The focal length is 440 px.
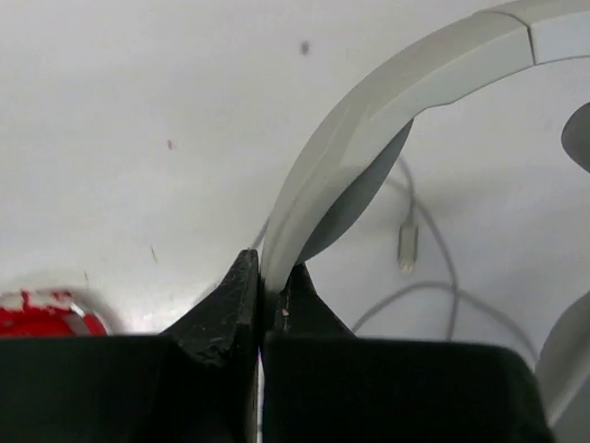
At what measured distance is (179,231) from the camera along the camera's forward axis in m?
0.42

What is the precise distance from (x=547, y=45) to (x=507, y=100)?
1.453 feet

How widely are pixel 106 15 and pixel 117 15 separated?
0.037 feet

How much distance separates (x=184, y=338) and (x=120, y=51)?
0.45m

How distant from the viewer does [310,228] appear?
0.341 feet

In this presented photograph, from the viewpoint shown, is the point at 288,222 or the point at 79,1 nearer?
the point at 288,222

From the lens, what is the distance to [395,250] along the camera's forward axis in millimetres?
436

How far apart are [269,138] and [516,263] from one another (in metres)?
0.28

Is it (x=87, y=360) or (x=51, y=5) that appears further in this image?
(x=51, y=5)

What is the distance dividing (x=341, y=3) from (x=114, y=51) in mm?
248

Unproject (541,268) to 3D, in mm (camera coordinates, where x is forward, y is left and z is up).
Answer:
(448, -250, -47)

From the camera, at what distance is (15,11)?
443 millimetres

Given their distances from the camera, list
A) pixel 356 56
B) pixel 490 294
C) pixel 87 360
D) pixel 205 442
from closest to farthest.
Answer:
pixel 87 360 → pixel 205 442 → pixel 490 294 → pixel 356 56

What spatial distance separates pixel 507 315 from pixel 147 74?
0.43m

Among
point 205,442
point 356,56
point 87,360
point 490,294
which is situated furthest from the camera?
point 356,56

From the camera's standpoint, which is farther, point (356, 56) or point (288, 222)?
point (356, 56)

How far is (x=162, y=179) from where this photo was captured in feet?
1.40

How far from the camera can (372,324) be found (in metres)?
0.42

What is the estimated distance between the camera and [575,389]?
0.496 feet

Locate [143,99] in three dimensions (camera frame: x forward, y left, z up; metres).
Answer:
(0.439, 0.152, 0.122)

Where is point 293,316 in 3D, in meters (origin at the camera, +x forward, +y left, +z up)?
(0.092, 0.000, -0.020)

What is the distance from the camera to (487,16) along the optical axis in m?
0.09

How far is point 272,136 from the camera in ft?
1.46
